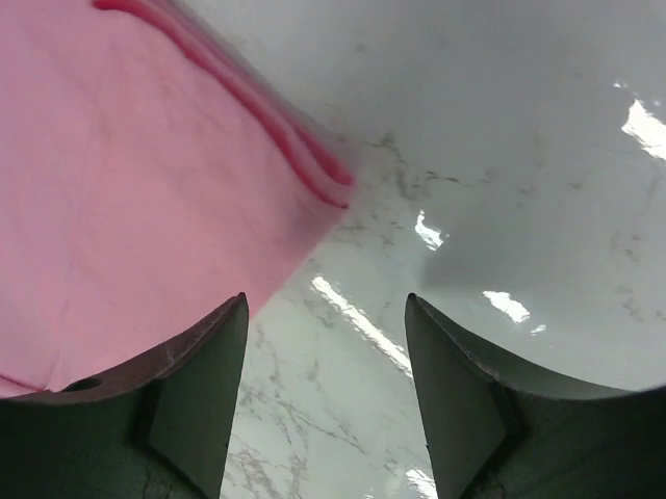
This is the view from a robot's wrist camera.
| camera depth of the spot at (409, 250) (cm) | 15.3 |
| farther one between the spot at (249, 403) and the spot at (477, 445) | spot at (249, 403) |
| line length the spot at (273, 219) to the spot at (231, 245) (cm) | 3.1 |
| the spot at (231, 245) distance to camera (cm) | 19.4 |
